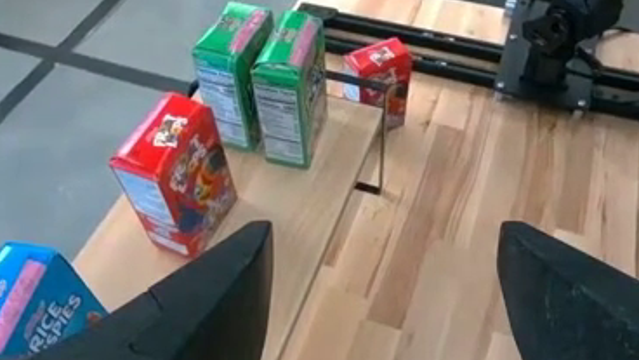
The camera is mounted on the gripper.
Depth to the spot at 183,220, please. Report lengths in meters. 0.435 m
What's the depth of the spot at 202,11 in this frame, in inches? 89.7 in
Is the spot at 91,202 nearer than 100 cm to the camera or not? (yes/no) no
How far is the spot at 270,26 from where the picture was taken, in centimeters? 48.3 cm
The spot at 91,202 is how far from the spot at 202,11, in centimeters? 95.5 cm
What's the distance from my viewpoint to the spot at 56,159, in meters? 1.837 m
